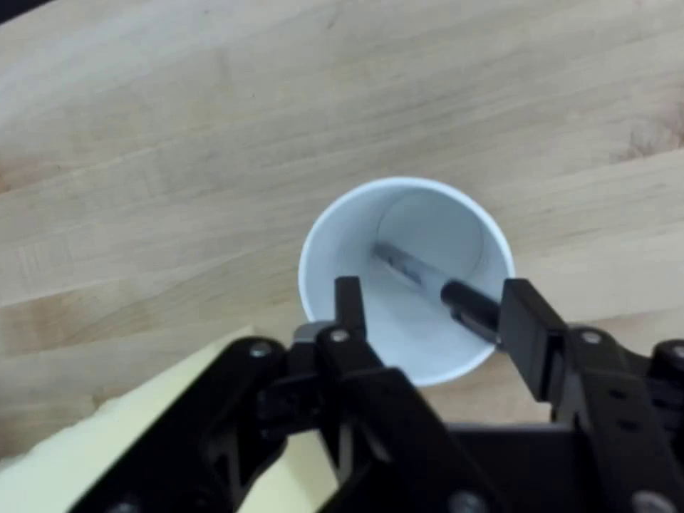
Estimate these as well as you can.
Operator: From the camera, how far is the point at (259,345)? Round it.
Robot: about 5 inches
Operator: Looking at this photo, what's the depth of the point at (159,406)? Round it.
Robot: about 12 inches
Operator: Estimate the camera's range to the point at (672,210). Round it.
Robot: about 11 inches
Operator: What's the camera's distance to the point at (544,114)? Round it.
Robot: about 11 inches
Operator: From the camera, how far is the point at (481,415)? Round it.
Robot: about 13 inches
